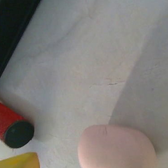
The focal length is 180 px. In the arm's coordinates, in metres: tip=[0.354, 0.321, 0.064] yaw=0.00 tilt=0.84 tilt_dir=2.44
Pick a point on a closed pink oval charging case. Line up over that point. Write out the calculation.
Closed pink oval charging case: at (116, 157)
Where the gripper would land: (127, 152)
Error right in the picture ≈ -0.007 m
Error up in the picture ≈ -0.004 m
Picture right, in the arm's axes = (cos(yaw), sin(yaw)) = (cos(0.00), sin(0.00)) = (1.000, 0.000)
Picture up, in the arm's axes = (-sin(yaw), cos(yaw)) = (0.000, 1.000)
Move = error right * picture right + error up * picture up = -0.007 * (1.000, 0.000) + (-0.004) * (0.000, 1.000) = (-0.007, -0.004) m
New position = tip + move = (0.354, 0.321) + (-0.007, -0.004) = (0.347, 0.317) m
Length of the move = sqrt((-0.007)^2 + (-0.004)^2) = 0.008 m
Lined up before moving (within 0.02 m)? 0.008 < 0.02, so yes
